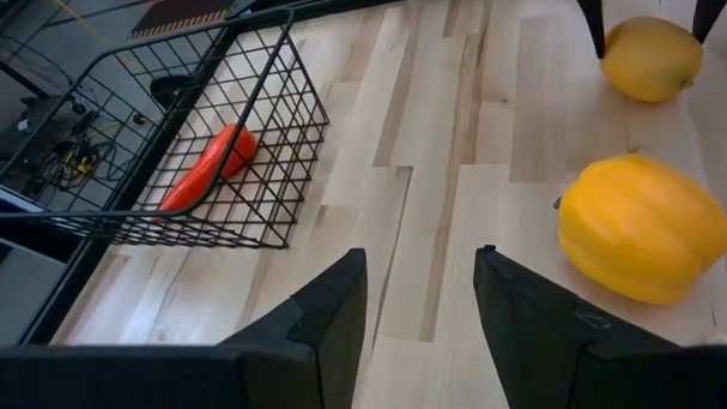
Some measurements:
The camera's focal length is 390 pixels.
Prompt: Is the yellow lemon at pixel (653,50) within a radius of 0.2 metres around the gripper fingertips? Yes or no?
Response: no

